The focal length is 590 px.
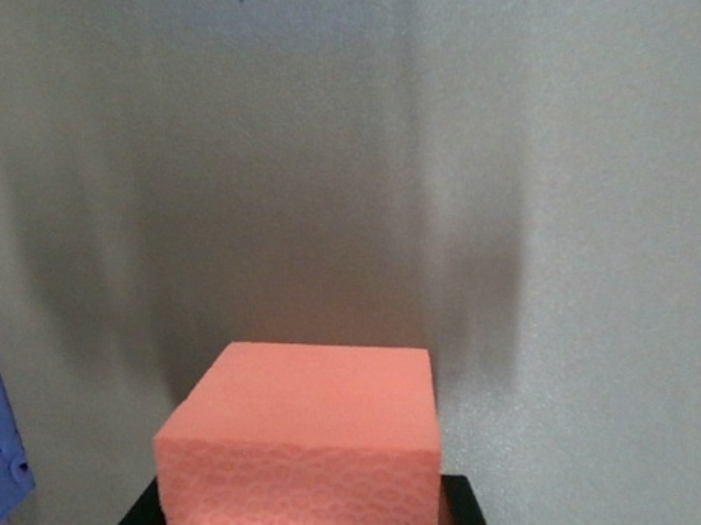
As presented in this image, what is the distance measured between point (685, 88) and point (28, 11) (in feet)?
0.58

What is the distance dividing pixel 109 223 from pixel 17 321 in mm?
45

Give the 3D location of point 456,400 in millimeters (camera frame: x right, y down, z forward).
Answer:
(32, 42, 175)

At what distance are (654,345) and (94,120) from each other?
0.17 meters

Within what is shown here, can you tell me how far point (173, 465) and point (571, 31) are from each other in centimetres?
14.3

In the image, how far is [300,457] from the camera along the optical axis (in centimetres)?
12.0

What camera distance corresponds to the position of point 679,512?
17.7cm

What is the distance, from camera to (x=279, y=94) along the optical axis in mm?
161

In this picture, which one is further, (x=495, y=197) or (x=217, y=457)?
(x=495, y=197)

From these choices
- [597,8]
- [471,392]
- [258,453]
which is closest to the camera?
[258,453]

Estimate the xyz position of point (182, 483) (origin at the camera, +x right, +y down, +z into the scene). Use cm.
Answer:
(-3.6, 4.8, 12.3)

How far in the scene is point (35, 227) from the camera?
6.85 inches

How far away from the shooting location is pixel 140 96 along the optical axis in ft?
0.54

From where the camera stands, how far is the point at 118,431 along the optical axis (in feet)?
0.61

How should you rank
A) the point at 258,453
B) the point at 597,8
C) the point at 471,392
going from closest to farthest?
the point at 258,453 → the point at 597,8 → the point at 471,392

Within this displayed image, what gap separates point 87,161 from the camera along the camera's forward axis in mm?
169

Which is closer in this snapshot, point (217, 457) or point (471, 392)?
point (217, 457)

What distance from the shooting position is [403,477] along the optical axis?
0.392 ft

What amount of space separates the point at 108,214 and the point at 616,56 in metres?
0.15

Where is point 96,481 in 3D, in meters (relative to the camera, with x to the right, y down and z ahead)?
(-0.085, 0.073, 0.190)

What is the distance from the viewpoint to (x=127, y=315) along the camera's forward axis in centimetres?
17.7

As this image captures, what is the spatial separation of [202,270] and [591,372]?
11.8cm

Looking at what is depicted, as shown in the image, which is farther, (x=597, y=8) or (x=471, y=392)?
(x=471, y=392)
